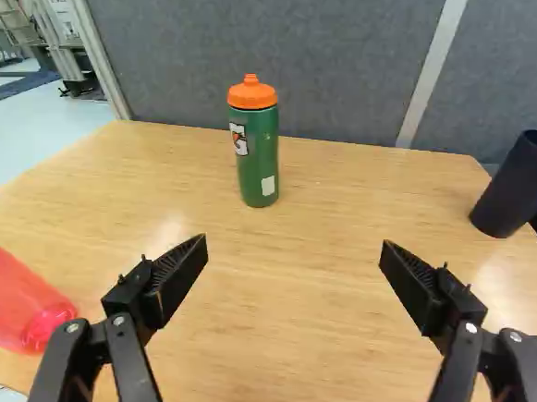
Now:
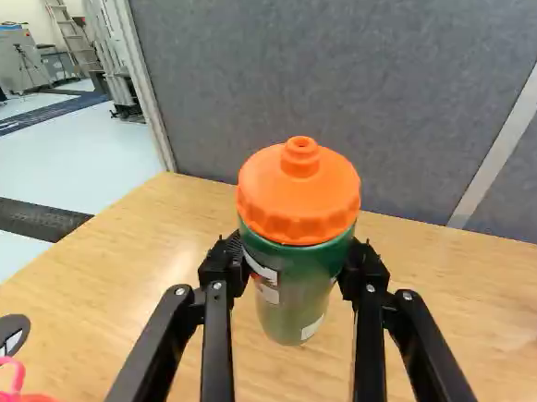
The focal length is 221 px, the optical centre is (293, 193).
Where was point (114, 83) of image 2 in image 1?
[59, 57]
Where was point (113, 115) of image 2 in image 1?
[62, 93]
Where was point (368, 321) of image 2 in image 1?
on the gripper
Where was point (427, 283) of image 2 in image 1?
[372, 185]
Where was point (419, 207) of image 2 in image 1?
[369, 132]
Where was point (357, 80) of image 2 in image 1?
out of view
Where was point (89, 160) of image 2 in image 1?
[41, 141]
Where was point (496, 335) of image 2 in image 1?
[426, 214]
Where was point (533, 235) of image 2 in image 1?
[468, 149]
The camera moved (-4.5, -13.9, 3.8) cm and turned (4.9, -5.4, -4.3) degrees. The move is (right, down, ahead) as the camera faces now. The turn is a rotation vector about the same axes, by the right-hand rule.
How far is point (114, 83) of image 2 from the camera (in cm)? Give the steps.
Match in image 1: (59, 57)
Lens distortion: too large to triangulate
Estimated depth ~ 274.7 cm
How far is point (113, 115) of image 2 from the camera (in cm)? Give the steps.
Match in image 1: (62, 93)
Lens distortion: too large to triangulate
Estimated depth ~ 323.9 cm
